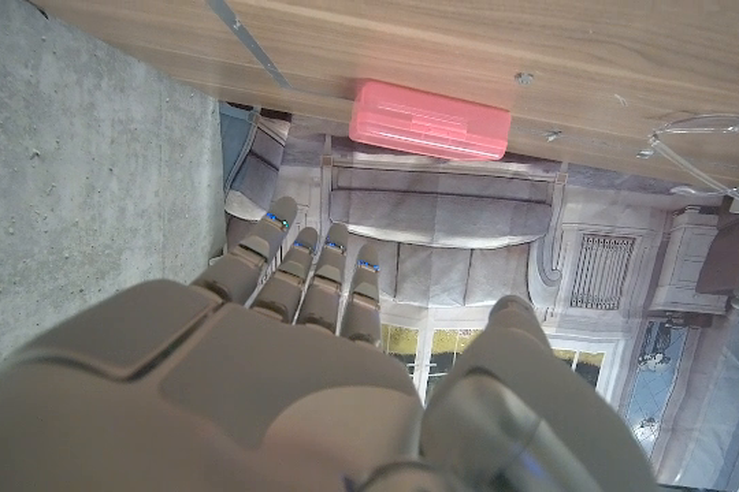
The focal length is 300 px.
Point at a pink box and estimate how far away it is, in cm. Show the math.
Location: (427, 119)
Edges: (353, 109), (506, 139)
Span in pixels = √((506 − 353)² + (139 − 109)²) = 156 px
True span ≈ 20.4 cm
Distance = focal length × true span / span in pixels = 300 × 20.4 / 156 = 39.2 cm
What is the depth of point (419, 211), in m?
0.79
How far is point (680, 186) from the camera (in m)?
0.80
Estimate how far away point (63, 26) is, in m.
0.35
